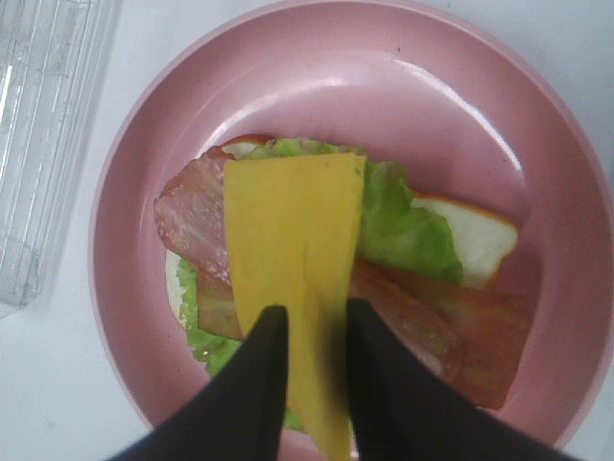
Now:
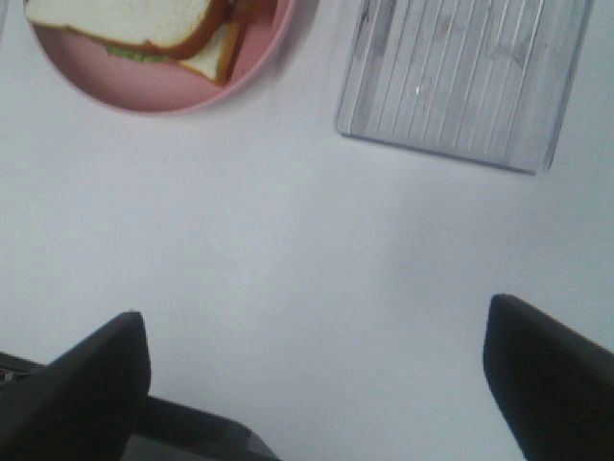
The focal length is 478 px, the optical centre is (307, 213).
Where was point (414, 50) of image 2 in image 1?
out of view
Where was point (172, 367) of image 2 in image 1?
out of view
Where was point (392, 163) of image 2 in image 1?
out of view
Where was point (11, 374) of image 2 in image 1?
out of view
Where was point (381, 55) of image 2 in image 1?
out of view
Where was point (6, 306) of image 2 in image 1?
out of view
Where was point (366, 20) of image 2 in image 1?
out of view
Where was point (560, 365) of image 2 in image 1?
on the gripper
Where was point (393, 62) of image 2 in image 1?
out of view
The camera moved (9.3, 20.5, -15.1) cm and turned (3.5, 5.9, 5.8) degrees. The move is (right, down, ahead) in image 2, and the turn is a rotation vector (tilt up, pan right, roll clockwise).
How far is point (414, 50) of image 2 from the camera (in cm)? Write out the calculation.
In image 1: out of view, so can't triangulate
Estimated depth ≈ 34.0 cm
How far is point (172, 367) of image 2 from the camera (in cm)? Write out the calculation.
In image 1: out of view, so can't triangulate
Estimated depth ≈ 36.8 cm
